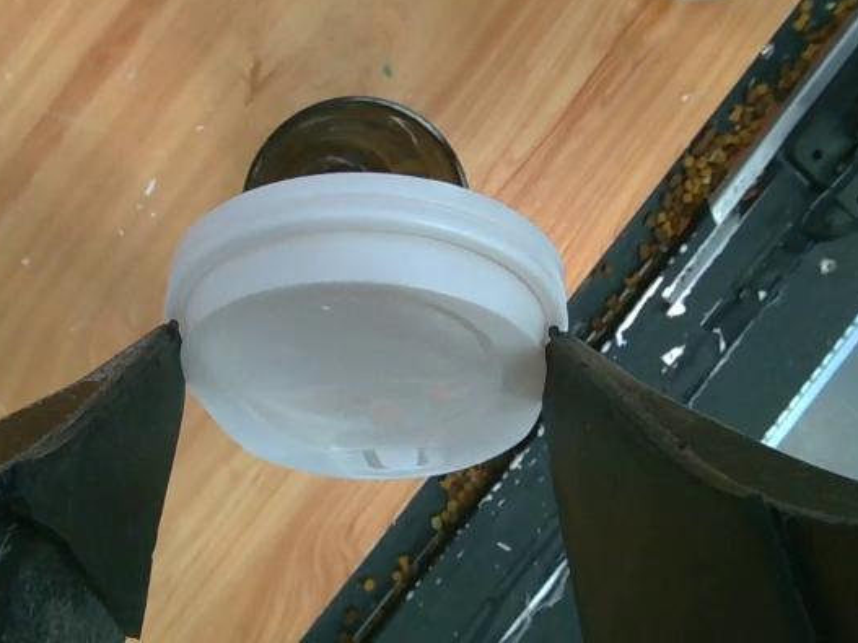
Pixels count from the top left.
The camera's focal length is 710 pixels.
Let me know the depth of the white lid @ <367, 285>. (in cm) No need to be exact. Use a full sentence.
In this image, the depth of the white lid @ <367, 285> is roughly 12 cm.
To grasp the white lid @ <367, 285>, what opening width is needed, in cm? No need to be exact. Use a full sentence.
The span of the white lid @ <367, 285> from edge to edge is 7 cm.
